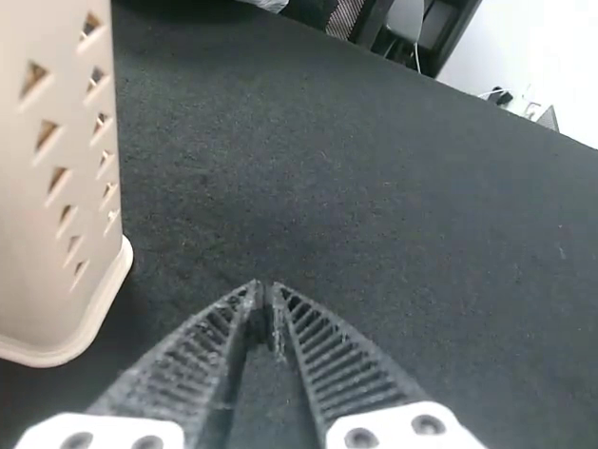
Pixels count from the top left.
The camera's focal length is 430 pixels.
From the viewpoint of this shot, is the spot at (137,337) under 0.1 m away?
no
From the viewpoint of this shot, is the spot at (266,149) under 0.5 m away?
yes
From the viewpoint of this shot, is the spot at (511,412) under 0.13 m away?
no
